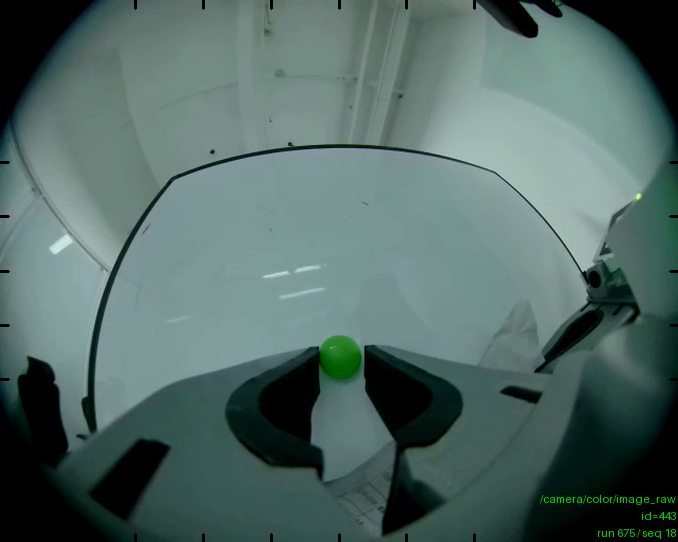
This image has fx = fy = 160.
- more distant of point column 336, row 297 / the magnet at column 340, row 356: Point column 336, row 297.
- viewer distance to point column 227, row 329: 11.0cm.
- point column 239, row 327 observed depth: 11.3cm.
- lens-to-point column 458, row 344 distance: 11.4cm.
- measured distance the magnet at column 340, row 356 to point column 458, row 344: 10.4cm.
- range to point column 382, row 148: 37.1cm.
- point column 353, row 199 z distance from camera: 21.5cm.
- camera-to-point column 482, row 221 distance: 22.7cm.
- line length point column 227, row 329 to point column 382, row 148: 50.9cm.
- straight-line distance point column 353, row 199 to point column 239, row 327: 20.4cm.
